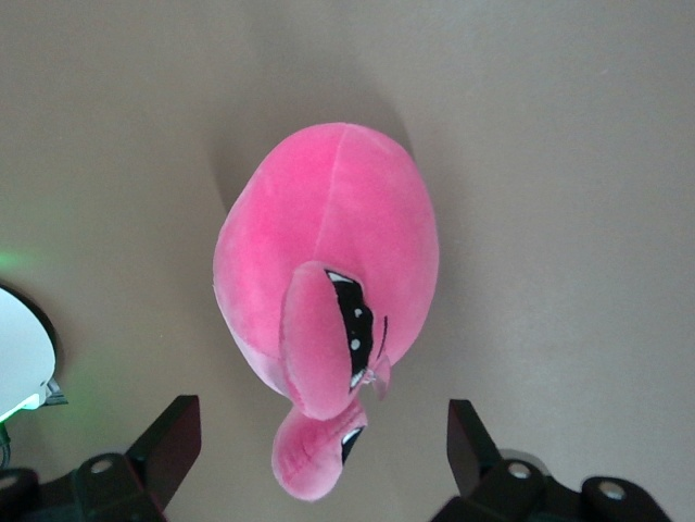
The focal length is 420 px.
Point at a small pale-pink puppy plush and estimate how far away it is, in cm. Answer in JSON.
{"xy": [341, 293], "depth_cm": 17.4}
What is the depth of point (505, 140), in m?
0.277
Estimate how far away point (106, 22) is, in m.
0.291
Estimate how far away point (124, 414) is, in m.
0.468
